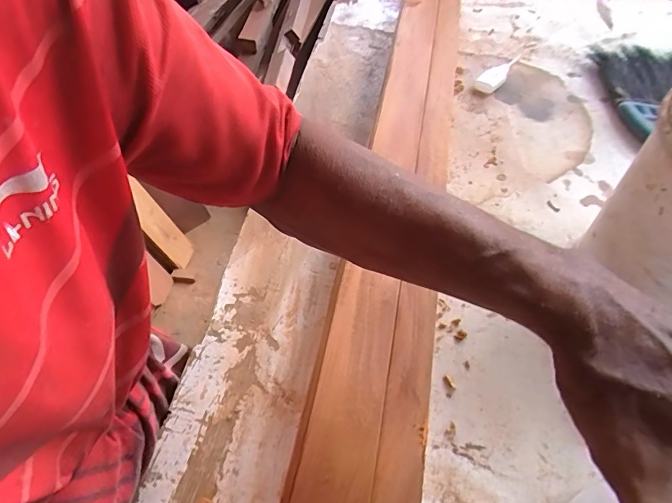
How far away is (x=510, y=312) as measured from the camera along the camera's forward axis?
23.9 centimetres

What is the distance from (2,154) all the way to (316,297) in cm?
32.9

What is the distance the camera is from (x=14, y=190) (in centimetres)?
17.9

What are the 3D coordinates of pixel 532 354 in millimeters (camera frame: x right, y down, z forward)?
(191, 100, 413)

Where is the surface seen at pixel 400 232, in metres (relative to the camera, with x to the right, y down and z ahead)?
(0.040, -0.012, 0.263)

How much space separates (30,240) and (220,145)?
0.11m

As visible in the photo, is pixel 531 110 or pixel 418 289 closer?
pixel 418 289

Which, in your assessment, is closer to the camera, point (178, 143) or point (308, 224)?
point (178, 143)

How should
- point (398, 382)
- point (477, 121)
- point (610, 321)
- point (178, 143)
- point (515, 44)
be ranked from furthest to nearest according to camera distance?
1. point (515, 44)
2. point (477, 121)
3. point (398, 382)
4. point (178, 143)
5. point (610, 321)

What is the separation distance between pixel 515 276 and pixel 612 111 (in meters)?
0.54

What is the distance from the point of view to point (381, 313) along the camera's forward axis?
0.40 m

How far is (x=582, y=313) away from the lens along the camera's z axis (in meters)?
0.20

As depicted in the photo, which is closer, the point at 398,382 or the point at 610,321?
the point at 610,321

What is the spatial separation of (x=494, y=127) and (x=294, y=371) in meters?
0.44

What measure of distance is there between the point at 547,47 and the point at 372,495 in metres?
0.72

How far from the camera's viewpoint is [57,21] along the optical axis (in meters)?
0.18

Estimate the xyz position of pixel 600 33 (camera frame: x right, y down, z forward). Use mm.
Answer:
(463, -382, 746)

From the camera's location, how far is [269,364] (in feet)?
1.39

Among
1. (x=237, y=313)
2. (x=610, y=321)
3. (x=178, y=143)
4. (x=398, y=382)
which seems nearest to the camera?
(x=610, y=321)

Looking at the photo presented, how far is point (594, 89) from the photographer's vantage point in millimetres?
632

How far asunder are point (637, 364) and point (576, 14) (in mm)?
793

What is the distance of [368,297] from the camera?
0.40 meters

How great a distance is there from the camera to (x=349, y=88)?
688 millimetres
